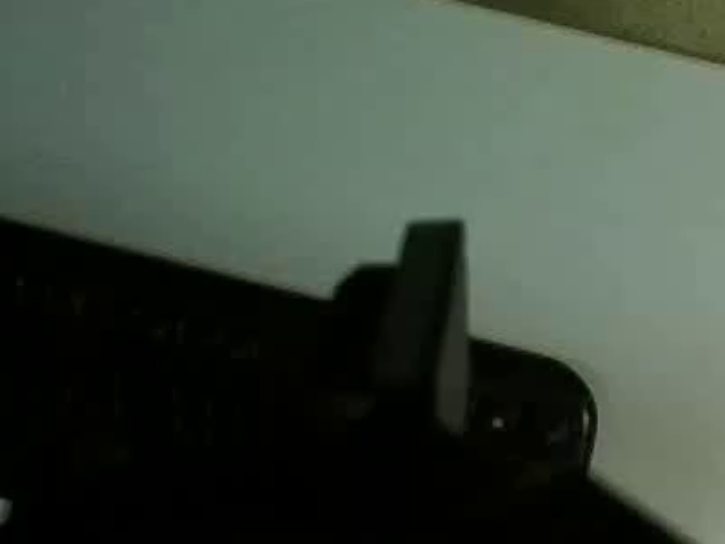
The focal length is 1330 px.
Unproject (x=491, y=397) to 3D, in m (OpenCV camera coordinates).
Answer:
(0.072, 0.069, 0.742)

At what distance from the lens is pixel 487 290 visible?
0.74 meters

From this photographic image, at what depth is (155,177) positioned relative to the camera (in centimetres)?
80.3

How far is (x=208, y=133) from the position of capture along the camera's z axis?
78.4 centimetres

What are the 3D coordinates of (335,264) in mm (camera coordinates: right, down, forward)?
(-14, -5, 774)

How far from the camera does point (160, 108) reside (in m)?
0.79

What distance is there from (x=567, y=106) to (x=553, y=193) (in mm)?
49

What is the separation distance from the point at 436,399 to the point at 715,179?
586 millimetres

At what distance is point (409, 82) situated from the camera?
28.83 inches

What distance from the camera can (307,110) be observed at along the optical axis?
758 millimetres

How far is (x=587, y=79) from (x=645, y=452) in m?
0.21

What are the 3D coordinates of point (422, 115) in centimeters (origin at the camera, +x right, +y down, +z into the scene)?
(3.3, -8.6, 73.4)

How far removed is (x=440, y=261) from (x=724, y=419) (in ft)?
1.97

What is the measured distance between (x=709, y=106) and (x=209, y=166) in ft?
0.95

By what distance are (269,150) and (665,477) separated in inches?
11.32

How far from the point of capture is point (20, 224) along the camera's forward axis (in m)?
0.83

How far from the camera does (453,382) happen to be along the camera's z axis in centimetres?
13.5

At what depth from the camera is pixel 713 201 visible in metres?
0.69
